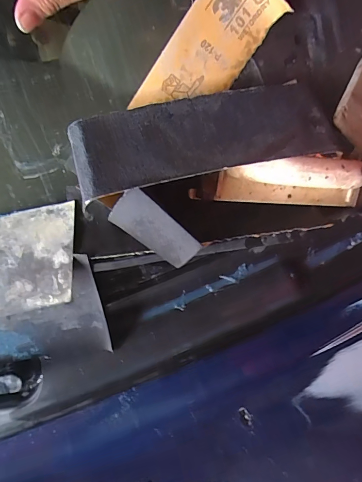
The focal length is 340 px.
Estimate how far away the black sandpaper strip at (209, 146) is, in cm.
31.5
